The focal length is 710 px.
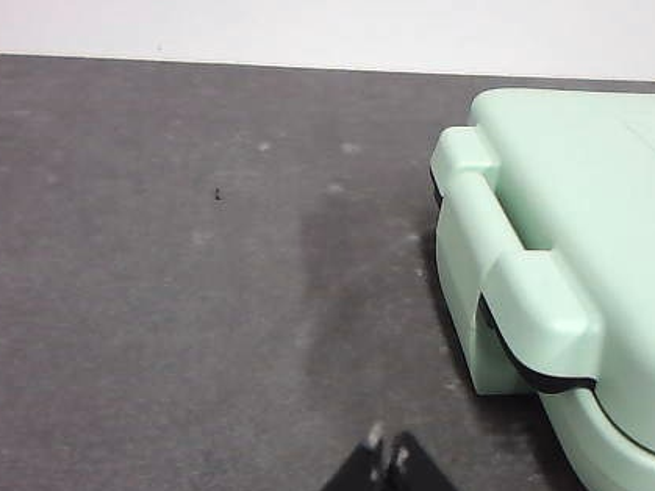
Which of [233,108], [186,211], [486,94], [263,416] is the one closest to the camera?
[263,416]

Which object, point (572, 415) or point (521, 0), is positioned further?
point (521, 0)

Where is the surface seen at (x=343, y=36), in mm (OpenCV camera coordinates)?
(16, -199, 695)

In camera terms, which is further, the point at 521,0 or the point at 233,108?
the point at 521,0

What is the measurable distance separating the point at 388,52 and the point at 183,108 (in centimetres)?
22.2

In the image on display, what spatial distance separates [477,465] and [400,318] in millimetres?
99

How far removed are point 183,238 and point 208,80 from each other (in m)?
0.287

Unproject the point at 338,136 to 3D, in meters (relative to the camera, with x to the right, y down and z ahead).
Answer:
(0.009, -0.084, 0.558)

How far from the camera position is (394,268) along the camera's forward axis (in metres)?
0.394

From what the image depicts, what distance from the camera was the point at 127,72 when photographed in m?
0.667

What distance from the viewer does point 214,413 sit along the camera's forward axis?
29.2 centimetres

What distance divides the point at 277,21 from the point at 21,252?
379 mm

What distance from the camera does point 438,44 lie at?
2.306 ft

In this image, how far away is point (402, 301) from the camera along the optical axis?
0.367m

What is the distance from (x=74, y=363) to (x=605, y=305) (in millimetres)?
223

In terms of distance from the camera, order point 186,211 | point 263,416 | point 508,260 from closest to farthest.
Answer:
point 508,260 → point 263,416 → point 186,211

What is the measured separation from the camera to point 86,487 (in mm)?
258

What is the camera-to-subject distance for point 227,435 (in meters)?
0.281

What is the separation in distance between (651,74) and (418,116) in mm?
297

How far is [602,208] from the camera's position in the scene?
27.0cm

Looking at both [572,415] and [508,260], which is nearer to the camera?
[572,415]

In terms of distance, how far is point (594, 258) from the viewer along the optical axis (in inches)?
9.44

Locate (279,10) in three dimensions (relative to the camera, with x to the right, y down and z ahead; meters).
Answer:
(-0.044, -0.217, 0.680)
